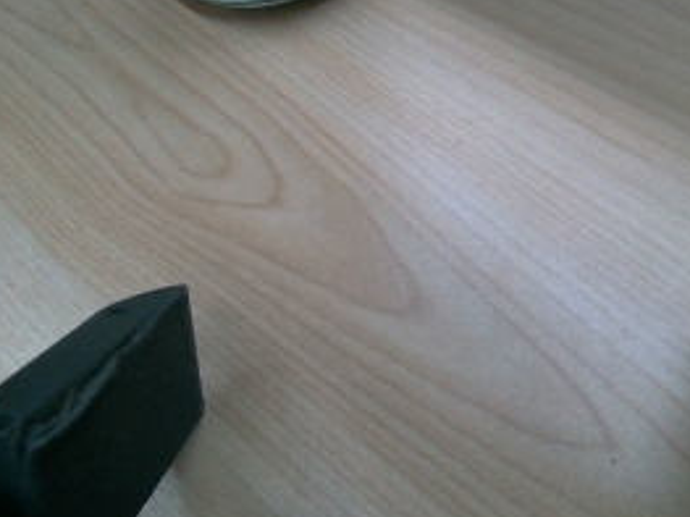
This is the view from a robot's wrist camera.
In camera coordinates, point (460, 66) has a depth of 16.0 centimetres.
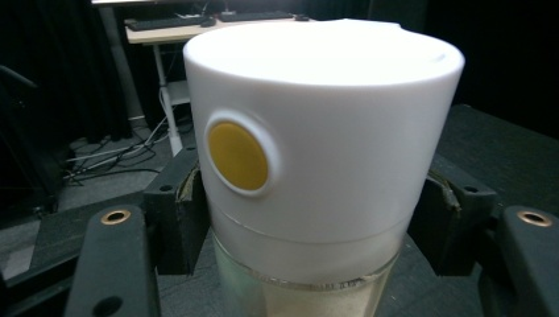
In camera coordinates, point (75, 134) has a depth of 200.7 centimetres.
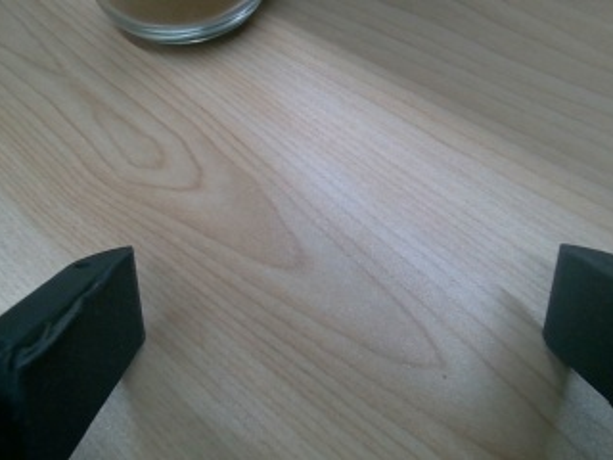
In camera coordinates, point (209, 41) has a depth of 17.5 centimetres.
